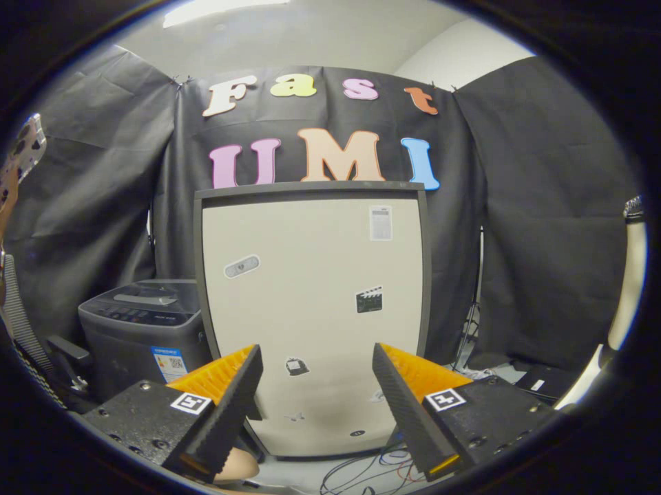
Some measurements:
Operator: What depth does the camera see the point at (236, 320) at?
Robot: 0.306 metres
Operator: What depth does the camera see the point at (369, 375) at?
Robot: 0.344 metres
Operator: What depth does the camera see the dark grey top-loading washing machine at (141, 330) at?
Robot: 0.292 metres
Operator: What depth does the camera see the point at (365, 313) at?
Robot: 0.347 metres
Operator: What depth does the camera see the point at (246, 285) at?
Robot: 0.311 metres
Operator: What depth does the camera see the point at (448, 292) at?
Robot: 0.948 metres
